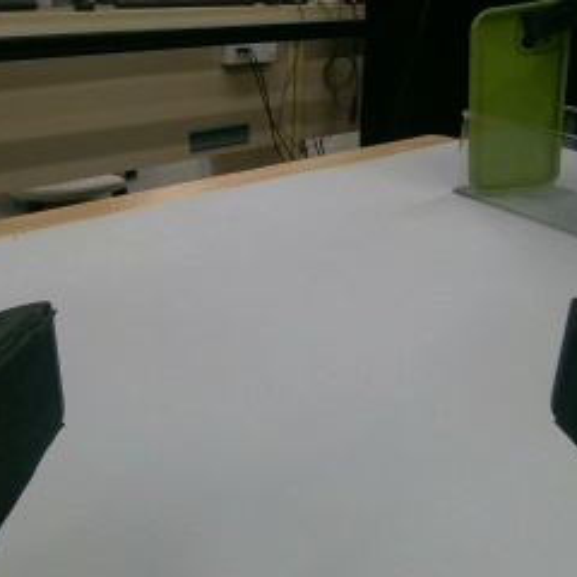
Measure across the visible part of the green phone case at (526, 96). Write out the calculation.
Real span ≈ 8.5 cm
Opposite edges: (471, 94), (564, 99)
Apparent span = √((564 − 471)² + (99 − 94)²) = 93 px
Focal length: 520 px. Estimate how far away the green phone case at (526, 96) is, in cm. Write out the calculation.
Depth = focal length × real span ÷ apparent span = 520 × 8.5 ÷ 93 = 47.5 cm
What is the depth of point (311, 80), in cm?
168.3
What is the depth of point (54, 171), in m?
1.430
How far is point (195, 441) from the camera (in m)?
0.224
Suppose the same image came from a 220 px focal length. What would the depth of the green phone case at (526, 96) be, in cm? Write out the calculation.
Depth = focal length × real span ÷ apparent span = 220 × 8.5 ÷ 93 = 20.1 cm
